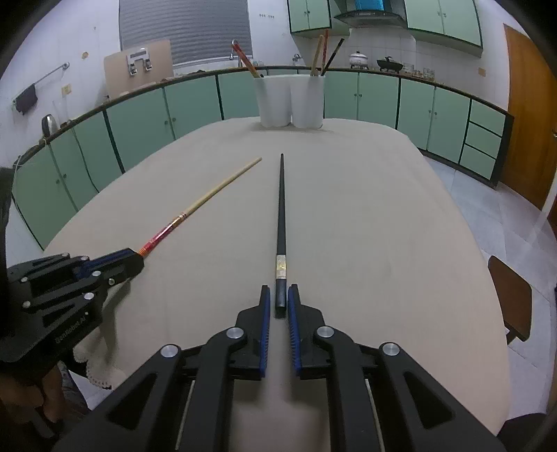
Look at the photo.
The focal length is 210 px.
[INFO] the black chopstick near (281, 209) range from camera: 18.7 cm
[INFO] camera depth of the point at (433, 354): 8.4 cm
[INFO] Euclidean distance the black chopstick near (281, 209) to the point at (110, 301): 16.7 cm
[INFO] measured depth of the point at (366, 184): 22.2 cm
